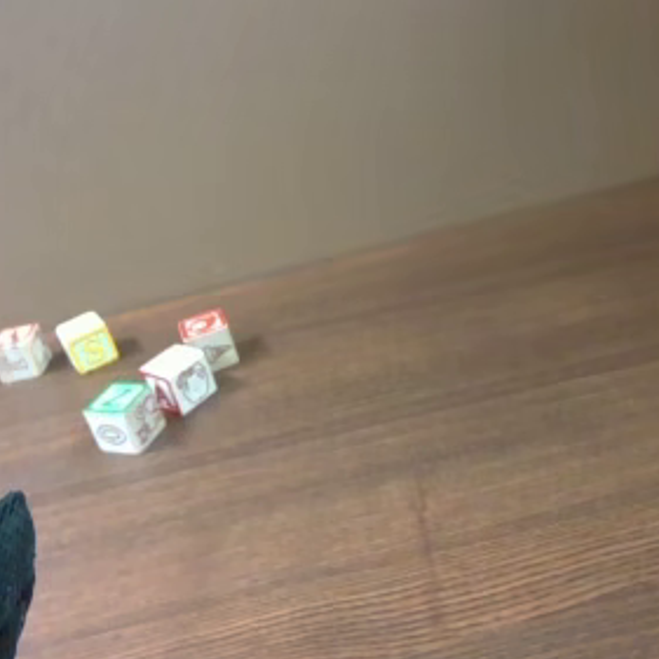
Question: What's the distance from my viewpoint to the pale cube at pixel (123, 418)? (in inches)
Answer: ~17 inches.

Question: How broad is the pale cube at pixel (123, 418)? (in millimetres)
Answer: ~39 millimetres.

